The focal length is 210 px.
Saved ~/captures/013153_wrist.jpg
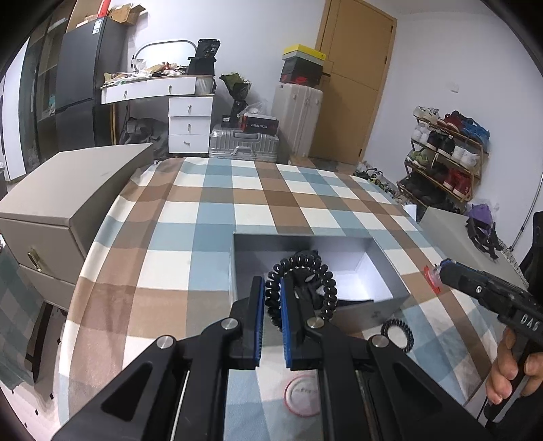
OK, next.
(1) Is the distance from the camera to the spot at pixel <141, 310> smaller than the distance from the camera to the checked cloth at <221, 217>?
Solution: yes
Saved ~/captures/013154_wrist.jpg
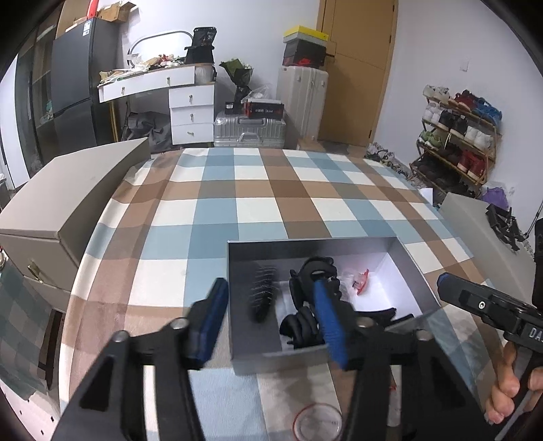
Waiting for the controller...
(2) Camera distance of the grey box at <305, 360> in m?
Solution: 0.130
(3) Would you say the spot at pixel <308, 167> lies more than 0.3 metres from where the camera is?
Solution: yes
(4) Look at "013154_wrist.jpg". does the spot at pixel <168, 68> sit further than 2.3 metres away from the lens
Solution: no
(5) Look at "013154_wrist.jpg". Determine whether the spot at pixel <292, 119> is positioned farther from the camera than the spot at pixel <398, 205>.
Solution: yes
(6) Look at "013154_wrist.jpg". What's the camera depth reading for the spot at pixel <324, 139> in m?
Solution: 2.078
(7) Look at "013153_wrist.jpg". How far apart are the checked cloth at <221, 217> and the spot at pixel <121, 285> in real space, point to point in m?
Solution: 0.192
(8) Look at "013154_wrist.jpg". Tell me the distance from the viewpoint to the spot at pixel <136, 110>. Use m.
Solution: 1.454
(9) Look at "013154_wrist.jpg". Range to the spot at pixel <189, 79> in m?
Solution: 1.095
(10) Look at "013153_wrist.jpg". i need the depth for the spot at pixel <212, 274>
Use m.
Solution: 0.243
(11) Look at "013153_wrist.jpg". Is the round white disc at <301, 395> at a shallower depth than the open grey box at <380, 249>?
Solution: yes
